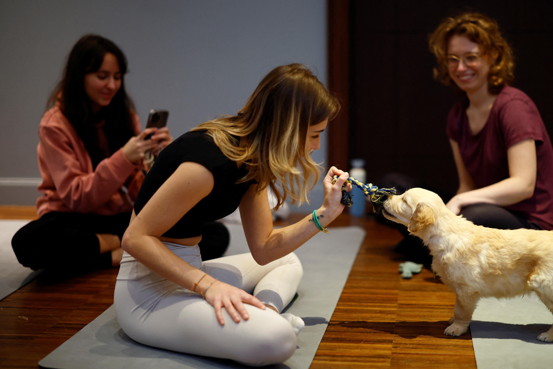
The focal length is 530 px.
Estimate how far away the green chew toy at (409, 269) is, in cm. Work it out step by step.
Edges: (399, 266), (423, 266)
Real size ≈ 12.5 cm
Apparent size = 423 - 399 = 24 px
Distance = focal length * real size / apparent size = 530 * 12.5 / 24 = 276.0 cm
